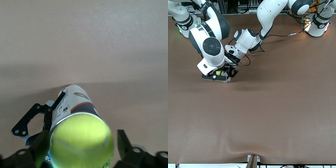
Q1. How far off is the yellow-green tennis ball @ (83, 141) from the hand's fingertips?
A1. 1.5 centimeters.

